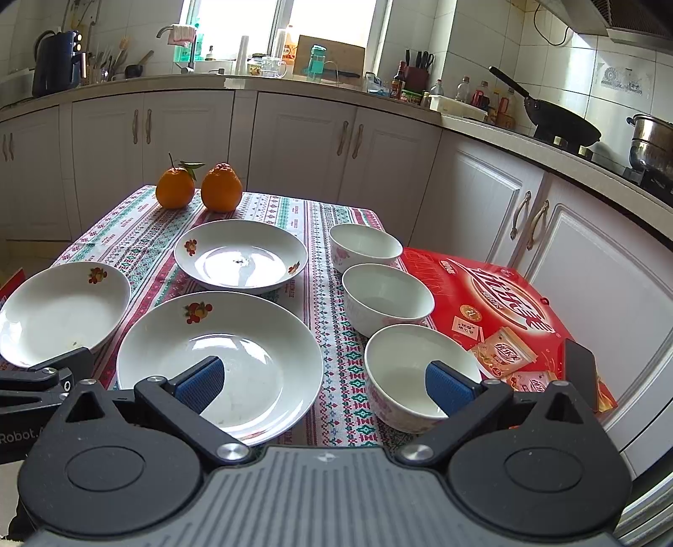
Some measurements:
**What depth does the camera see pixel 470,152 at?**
0.945 m

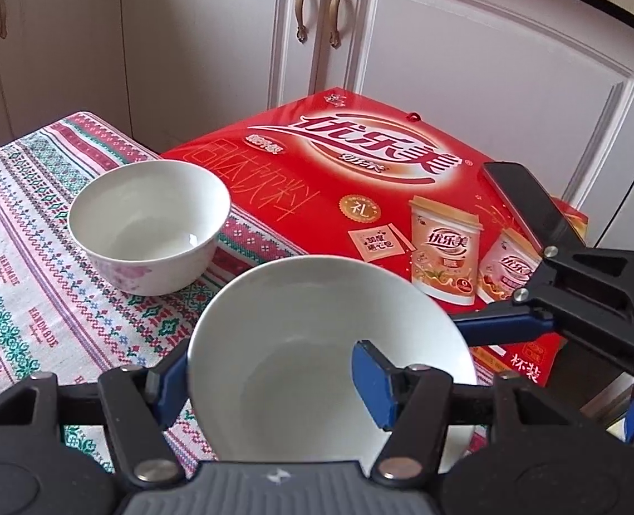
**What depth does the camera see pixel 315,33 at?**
0.653 m

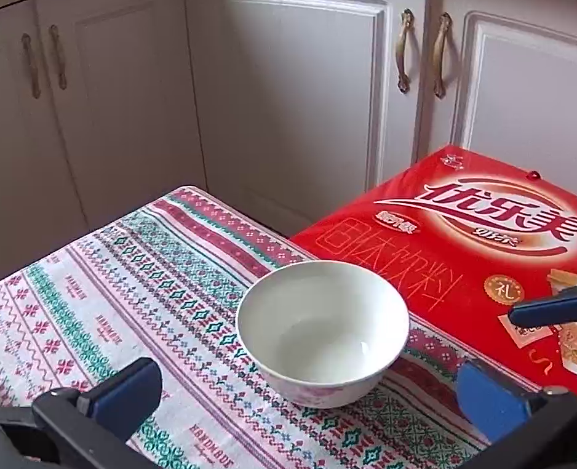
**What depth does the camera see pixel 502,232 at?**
0.454 m

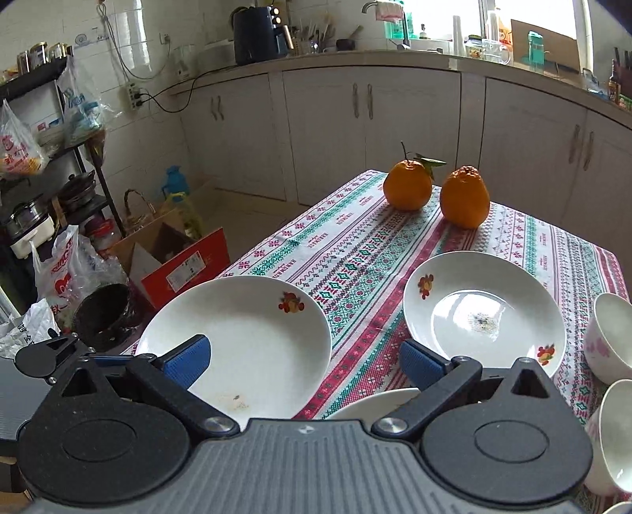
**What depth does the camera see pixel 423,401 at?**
0.066 m

